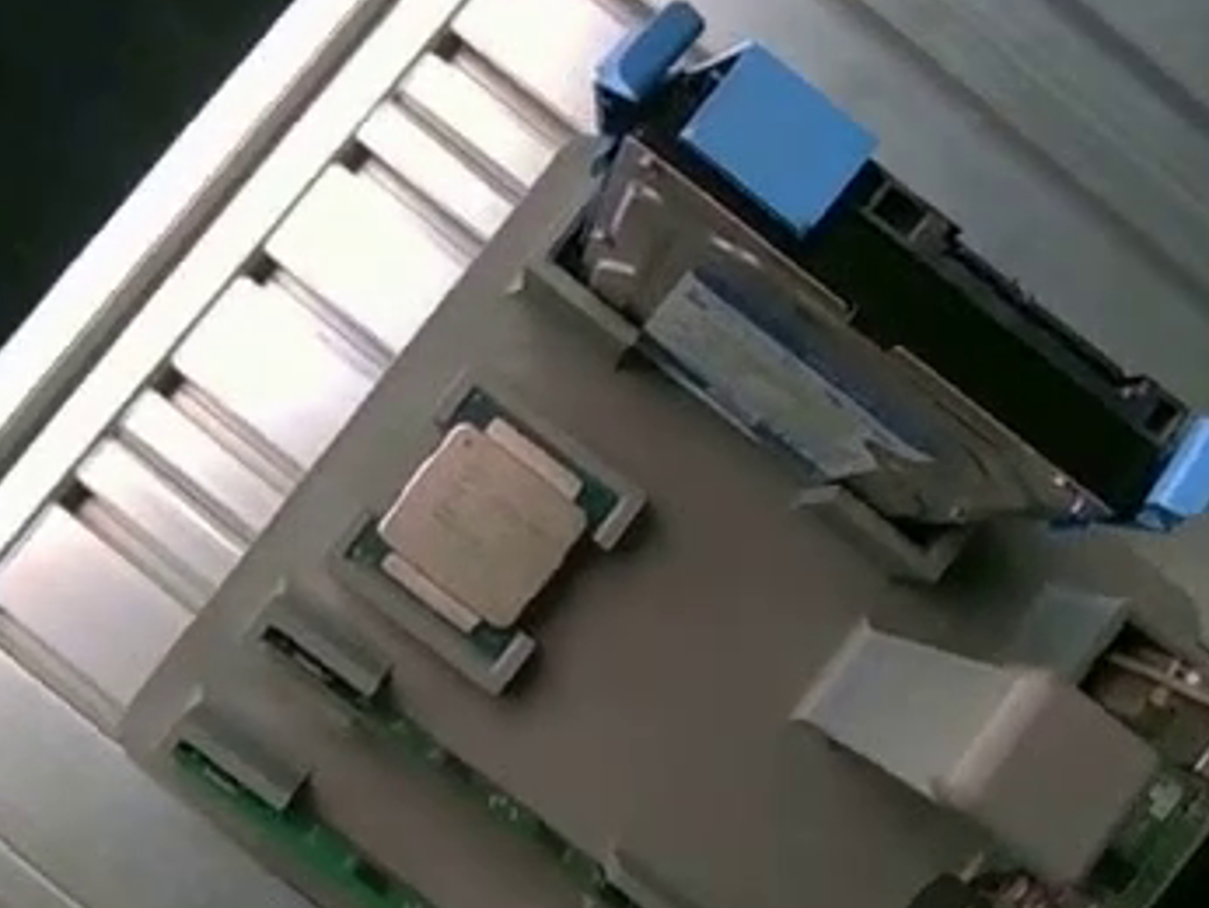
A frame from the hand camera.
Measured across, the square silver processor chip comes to 4 centimetres.
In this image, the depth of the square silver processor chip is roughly 35 centimetres.
